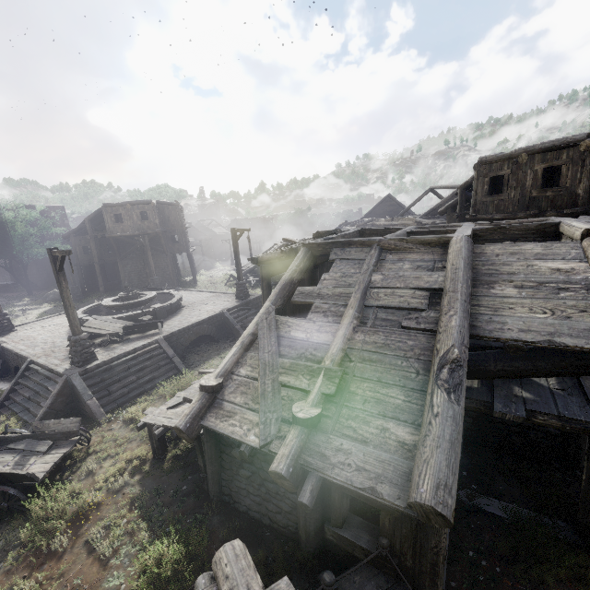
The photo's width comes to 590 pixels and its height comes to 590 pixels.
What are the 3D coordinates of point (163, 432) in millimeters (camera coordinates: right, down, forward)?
(-3542, 3716, 7953)

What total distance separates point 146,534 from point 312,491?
485 centimetres

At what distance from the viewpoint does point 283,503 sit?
20.2ft

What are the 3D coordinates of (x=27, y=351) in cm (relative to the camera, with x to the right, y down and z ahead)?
(-1270, 269, 1399)

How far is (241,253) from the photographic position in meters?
74.7

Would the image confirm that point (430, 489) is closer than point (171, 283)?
Yes

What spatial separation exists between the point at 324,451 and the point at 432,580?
2674 millimetres

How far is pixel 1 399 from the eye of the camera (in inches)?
488

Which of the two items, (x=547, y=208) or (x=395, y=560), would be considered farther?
(x=547, y=208)

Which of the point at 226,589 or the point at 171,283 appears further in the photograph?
the point at 171,283

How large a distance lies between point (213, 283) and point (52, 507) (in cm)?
2824

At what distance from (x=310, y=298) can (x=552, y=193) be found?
43.5 feet

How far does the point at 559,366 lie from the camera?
5.14m

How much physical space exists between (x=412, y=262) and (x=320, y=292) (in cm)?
250

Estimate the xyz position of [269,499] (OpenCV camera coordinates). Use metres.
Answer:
(-0.55, 4.42, 6.38)

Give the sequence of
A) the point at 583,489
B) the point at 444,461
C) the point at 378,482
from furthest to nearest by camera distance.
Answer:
the point at 583,489, the point at 378,482, the point at 444,461

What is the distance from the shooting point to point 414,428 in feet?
15.4

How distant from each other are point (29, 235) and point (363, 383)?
43.7 metres

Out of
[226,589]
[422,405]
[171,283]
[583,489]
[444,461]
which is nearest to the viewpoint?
[226,589]

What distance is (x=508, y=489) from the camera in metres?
6.99

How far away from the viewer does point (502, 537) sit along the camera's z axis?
5992 mm

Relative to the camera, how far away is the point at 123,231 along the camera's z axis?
97.6ft

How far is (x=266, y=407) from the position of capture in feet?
19.0
